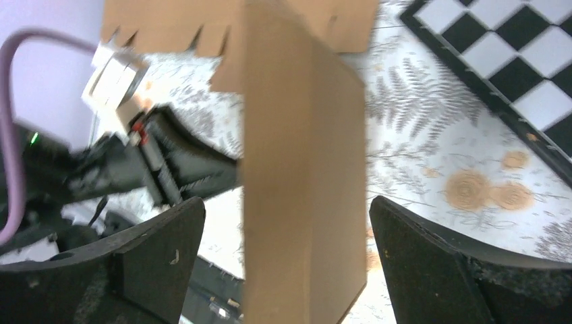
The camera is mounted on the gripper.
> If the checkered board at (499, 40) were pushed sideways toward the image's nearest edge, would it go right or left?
right
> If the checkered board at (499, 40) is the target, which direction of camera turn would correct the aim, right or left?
right
